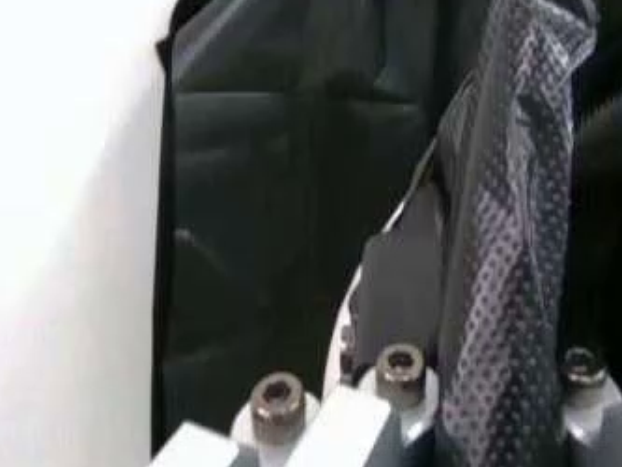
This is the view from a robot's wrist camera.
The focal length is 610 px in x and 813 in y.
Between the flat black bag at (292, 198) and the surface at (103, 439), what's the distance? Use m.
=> Approximately 0.195 m.
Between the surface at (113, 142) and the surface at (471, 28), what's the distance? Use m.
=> Approximately 0.242 m.
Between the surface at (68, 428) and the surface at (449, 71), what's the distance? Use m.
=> Approximately 0.321 m.
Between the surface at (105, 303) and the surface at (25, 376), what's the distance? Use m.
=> Approximately 0.061 m.
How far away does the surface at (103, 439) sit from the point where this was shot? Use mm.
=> 459 mm or so.
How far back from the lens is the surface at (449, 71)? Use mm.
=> The surface at (449, 71) sits about 390 mm away.
